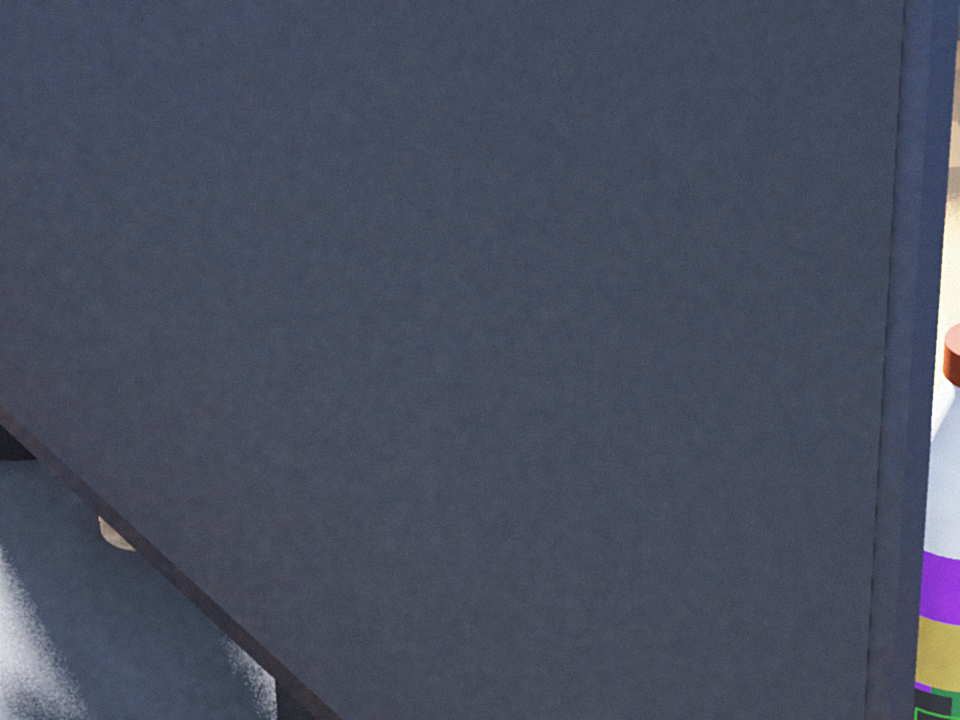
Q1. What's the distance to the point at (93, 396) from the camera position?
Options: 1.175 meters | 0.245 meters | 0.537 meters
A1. 1.175 meters

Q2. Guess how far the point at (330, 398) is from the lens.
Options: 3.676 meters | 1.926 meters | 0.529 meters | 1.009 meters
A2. 1.009 meters

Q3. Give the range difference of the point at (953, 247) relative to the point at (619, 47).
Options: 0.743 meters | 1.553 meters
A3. 0.743 meters

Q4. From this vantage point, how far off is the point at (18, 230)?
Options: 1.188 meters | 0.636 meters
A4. 1.188 meters

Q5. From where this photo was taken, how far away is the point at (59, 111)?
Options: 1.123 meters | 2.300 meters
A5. 1.123 meters

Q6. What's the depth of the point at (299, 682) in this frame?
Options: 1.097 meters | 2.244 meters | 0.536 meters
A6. 1.097 meters

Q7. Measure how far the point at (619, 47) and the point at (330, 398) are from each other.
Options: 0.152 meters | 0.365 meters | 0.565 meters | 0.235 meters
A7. 0.235 meters

